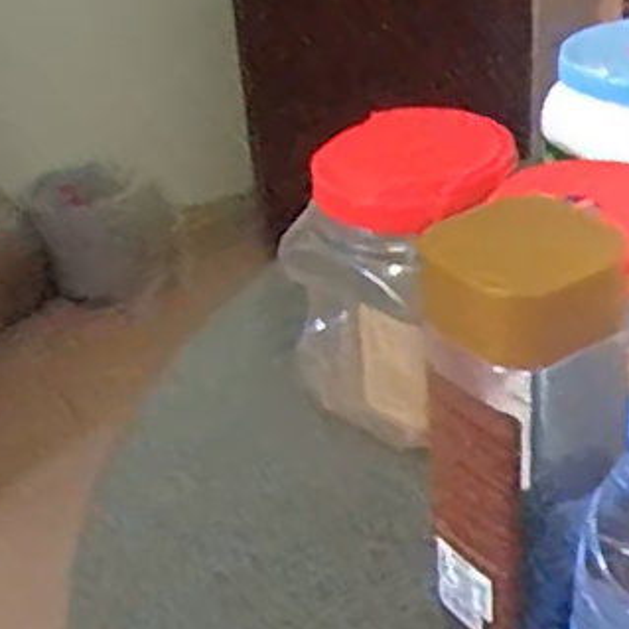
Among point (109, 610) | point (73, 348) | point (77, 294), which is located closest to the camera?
point (109, 610)

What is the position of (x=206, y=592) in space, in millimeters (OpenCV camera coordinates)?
(-52, 135, 553)

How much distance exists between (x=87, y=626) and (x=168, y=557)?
5.4cm

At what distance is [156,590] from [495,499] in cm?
21.3

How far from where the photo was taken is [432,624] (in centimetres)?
50.7

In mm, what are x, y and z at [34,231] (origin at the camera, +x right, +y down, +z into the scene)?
(-487, -146, 1971)

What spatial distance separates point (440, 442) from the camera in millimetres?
428

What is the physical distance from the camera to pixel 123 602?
0.555m

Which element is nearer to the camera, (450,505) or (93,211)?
(450,505)

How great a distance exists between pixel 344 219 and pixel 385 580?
0.176 m

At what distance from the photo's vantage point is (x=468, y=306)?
0.373 meters

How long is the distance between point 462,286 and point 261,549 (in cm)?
25.8

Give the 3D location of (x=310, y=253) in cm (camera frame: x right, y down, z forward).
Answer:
(-0.2, -3.3, 60.6)

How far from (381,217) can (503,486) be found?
17.6 cm

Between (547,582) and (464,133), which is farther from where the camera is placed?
(464,133)

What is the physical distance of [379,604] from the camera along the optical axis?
0.524 meters

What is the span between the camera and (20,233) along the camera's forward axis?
1.902m

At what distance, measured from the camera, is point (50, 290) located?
2.101m

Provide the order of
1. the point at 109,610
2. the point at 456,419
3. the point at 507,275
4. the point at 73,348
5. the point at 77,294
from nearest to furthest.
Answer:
the point at 507,275 → the point at 456,419 → the point at 109,610 → the point at 73,348 → the point at 77,294

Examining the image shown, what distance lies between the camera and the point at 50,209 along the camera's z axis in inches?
77.76

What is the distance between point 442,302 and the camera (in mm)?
376

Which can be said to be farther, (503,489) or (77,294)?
(77,294)

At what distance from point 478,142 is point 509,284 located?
23.0 cm
